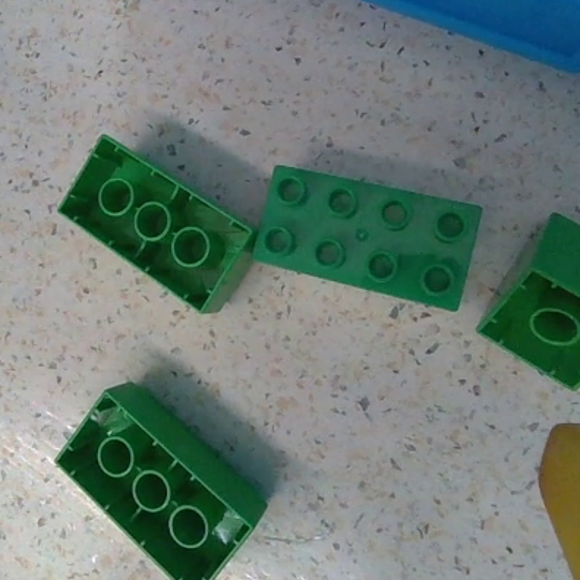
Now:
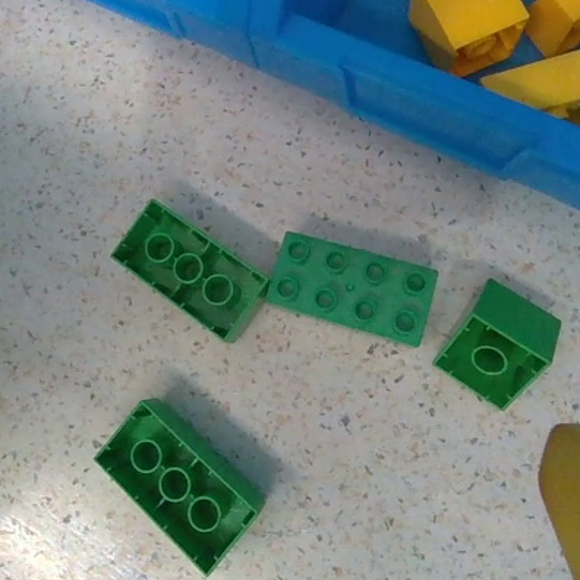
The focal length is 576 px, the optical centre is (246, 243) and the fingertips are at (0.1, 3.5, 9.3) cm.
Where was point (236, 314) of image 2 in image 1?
[217, 275]
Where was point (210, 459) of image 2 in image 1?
[194, 457]
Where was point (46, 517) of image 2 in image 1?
[18, 519]
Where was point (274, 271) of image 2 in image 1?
[262, 219]
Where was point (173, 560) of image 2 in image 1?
[161, 573]
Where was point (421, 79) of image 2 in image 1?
out of view
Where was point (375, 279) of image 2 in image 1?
[395, 222]
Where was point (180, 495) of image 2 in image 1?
[159, 504]
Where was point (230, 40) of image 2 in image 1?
out of view
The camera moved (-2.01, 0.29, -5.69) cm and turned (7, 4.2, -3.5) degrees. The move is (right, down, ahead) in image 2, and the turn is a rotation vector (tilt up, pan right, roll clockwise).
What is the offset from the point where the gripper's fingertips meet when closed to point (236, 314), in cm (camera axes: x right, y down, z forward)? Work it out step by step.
In image 1: (217, 275)
Lens distortion: small
With the camera's turn undone = (217, 275) rotated by (-7, -4.2, 3.5) degrees = (170, 344)
Shift in x = 170 - 236 = -66 px
Pixels from centre = 170 - 246 = -76 px
Depth = (focal length * move right - pixels from centre * move ahead) / shift = (576 * (-2.01) - (-76) * (-5.69)) / (-66) = (-1157.76 - 432.44) / (-66) = -1590.2 / (-66) = 24.1 cm
Right of the camera = (x - centre x) * depth / focal length = (236 - 246) * 24.1 / 576 = -0.4 cm
Down from the camera = (y - centre y) * depth / focal length = (314 - 243) * 24.1 / 576 = 3.0 cm
From the fingertips = (right, down, depth) - fingertips = (-0.4, 3.0, 24.1) - (0.1, 3.5, 9.3) = (-0.5, -0.5, 14.8) cm
Between the fingers? no
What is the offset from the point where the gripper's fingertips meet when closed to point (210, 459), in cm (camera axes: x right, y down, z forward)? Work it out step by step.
In image 1: (194, 457)
Lens distortion: small
With the camera's turn undone = (194, 457) rotated by (-7, -4.2, 3.5) degrees = (131, 539)
Shift in y = 539 - 459 = 80 px
Pixels from centre = 539 - 243 = 296 px
Depth = (focal length * move down - pixels from centre * move ahead) / shift = (576 * 0.29 - 296 * (-5.69)) / 80 = (167.04 - (-1684.24)) / 80 = 1851.28 / 80 = 23.1 cm
Right of the camera = (x - centre x) * depth / focal length = (210 - 246) * 23.1 / 576 = -1.4 cm
Down from the camera = (y - centre y) * depth / focal length = (459 - 243) * 23.1 / 576 = 8.7 cm
From the fingertips = (right, down, depth) - fingertips = (-1.4, 8.7, 23.1) - (0.1, 3.5, 9.3) = (-1.5, 5.2, 13.8) cm
Between the fingers? no
